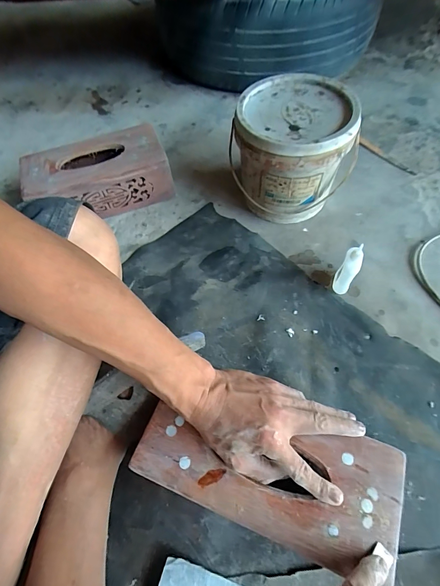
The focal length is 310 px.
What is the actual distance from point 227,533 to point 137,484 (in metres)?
0.12

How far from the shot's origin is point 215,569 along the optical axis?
13.66 inches

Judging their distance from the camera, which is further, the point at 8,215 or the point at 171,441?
the point at 171,441

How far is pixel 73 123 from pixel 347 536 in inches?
37.76

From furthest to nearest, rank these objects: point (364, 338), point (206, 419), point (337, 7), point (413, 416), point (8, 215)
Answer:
point (337, 7) → point (364, 338) → point (413, 416) → point (206, 419) → point (8, 215)

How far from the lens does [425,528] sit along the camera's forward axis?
35.6 centimetres

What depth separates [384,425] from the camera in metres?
0.42

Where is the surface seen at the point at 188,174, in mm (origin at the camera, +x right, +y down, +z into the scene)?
(-68, -259, 679)

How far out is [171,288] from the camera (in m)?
0.52

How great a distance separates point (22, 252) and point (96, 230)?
0.12 m

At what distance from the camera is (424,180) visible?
2.056 ft

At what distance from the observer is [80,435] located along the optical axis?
0.37 meters

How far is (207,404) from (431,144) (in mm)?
736

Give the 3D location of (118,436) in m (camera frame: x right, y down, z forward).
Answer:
(-0.122, 0.171, 0.370)

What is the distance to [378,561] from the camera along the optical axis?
26.5 cm

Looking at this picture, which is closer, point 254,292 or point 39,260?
point 39,260

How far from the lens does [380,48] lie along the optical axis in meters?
0.85

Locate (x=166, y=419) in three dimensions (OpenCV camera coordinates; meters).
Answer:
(-0.059, 0.140, 0.344)

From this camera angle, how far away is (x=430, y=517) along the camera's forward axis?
14.24 inches

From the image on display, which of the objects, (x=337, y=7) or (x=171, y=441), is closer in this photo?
(x=171, y=441)

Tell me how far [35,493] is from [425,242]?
26.40 inches

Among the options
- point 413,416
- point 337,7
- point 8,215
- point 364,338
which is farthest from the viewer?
point 337,7

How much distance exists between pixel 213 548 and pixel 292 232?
49.0 cm
